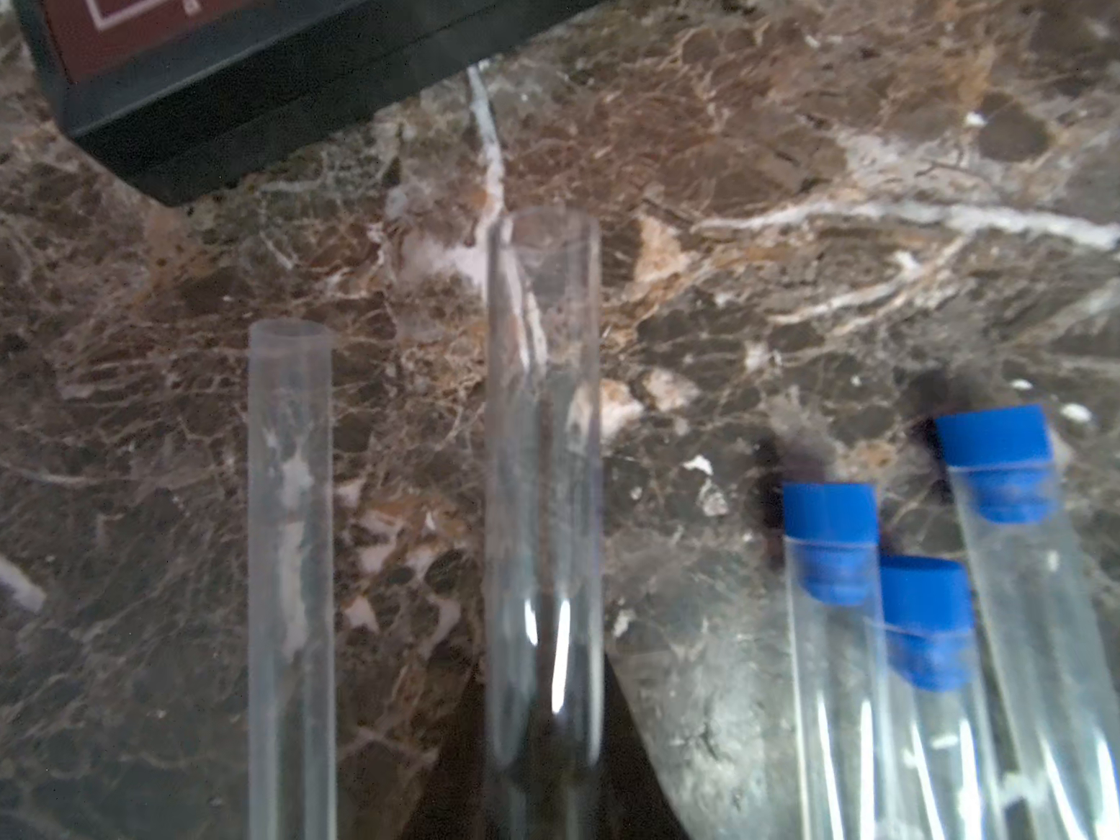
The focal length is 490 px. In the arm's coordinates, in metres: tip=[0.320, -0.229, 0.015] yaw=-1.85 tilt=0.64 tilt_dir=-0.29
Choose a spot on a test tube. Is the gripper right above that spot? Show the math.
Test tube: at (938, 703)
Where the gripper would land: (530, 668)
Error right in the image ≈ 0.080 m
Error up in the image ≈ -0.007 m
Image right, in the arm's axes = (cos(yaw), sin(yaw)) = (cos(-1.85), sin(-1.85)) = (-0.276, -0.961)
Image up, in the arm's axes = (-sin(yaw), cos(yaw)) = (0.961, -0.276)
Move = error right × image right + error up × image up = 0.080 × (-0.276, -0.961) + (-0.007) × (0.961, -0.276) = (-0.029, -0.075) m
Target = tip + move = (0.320, -0.229) + (-0.029, -0.075) = (0.291, -0.304) m
Distance to move = √((-0.029)² + (-0.075)²) = 0.080 m
Lined up (within 0.02 m)? 0.080 ≥ 0.02, so no
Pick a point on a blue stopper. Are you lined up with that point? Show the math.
Blue stopper: at (827, 511)
Where the gripper would land: (530, 668)
Error right in the image ≈ 0.054 m
Error up in the image ≈ 0.028 m
Image right, in the arm's axes = (cos(yaw), sin(yaw)) = (cos(-1.85), sin(-1.85)) = (-0.276, -0.961)
Image up, in the arm's axes = (-sin(yaw), cos(yaw)) = (0.961, -0.276)
Move = error right × image right + error up × image up = 0.054 × (-0.276, -0.961) + 0.028 × (0.961, -0.276) = (0.012, -0.060) m
Target = tip + move = (0.320, -0.229) + (0.012, -0.060) = (0.332, -0.289) m
Distance to move = √(0.012² + (-0.060)²) = 0.061 m
Lined up (within 0.02 m)? 0.061 ≥ 0.02, so no
